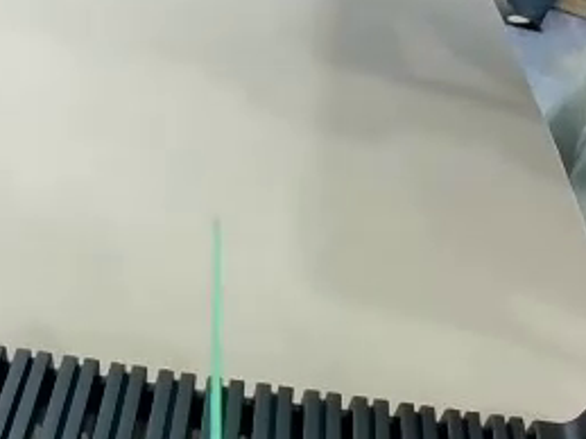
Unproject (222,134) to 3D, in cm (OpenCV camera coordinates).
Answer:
(-3.5, -4.3, 40.4)

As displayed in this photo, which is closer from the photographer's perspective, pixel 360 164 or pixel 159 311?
pixel 159 311

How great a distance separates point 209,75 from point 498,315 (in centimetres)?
21.4

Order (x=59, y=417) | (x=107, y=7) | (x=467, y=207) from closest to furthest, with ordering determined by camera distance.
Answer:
(x=59, y=417) < (x=467, y=207) < (x=107, y=7)

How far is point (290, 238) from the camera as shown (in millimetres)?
347

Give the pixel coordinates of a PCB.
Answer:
(218, 354)

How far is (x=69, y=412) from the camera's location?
232mm

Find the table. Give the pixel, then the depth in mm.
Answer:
(41,82), 422 mm

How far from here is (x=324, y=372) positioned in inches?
11.43

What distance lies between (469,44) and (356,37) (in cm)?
8.4

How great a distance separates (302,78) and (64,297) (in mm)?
219

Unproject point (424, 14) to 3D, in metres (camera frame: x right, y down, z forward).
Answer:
(0.096, -0.148, 0.568)

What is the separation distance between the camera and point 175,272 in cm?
31.9

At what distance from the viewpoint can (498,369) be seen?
0.31 m

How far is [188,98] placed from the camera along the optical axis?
1.400 feet

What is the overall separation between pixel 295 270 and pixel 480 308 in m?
0.08

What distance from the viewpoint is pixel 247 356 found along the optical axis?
0.29 metres

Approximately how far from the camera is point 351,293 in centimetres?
32.6

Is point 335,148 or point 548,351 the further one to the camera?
point 335,148
